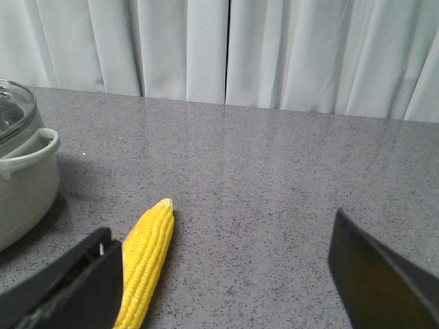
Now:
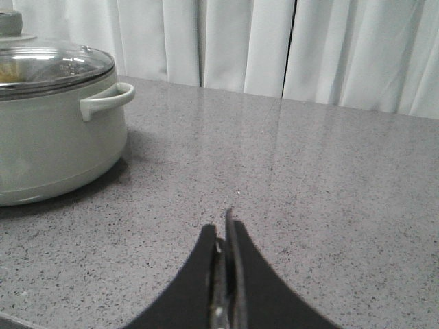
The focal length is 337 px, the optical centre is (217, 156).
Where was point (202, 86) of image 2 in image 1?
[142, 96]
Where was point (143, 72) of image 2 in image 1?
[77, 84]
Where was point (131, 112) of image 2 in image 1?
[66, 136]
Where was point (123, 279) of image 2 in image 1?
out of view
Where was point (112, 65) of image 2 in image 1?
[32, 109]
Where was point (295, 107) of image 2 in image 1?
[239, 114]
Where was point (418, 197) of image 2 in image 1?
[353, 209]
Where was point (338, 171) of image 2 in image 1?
[280, 188]
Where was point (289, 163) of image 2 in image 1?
[233, 184]
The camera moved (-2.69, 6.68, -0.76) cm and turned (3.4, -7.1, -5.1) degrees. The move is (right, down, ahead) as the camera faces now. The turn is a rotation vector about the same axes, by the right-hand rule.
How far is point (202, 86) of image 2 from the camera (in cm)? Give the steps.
Match in image 1: (142, 96)
Lens distortion: small
Without the rotation = (142, 96) rotated by (-3.4, 7.1, 5.1) degrees = (190, 113)
Shift in y = 113 - 86 = 27 px
Pixels from centre = 113 - 156 = -43 px
Depth = (focal length * move down - pixels from centre * move ahead) / shift = (337 * 6.68 - (-43) * (-0.76)) / 27 = (2251.16 - 32.68) / 27 = 2218.48 / 27 = 82.2 cm
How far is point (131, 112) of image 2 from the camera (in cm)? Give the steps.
Match in image 1: (66, 136)
Lens distortion: small
Without the rotation = (66, 136) rotated by (-3.4, 7.1, 5.1) degrees = (115, 146)
Shift in y = 146 - 112 = 34 px
Pixels from centre = 146 - 156 = -10 px
Depth = (focal length * move down - pixels from centre * move ahead) / shift = (337 * 6.68 - (-10) * (-0.76)) / 34 = (2251.16 - 7.6) / 34 = 2243.56 / 34 = 66.0 cm
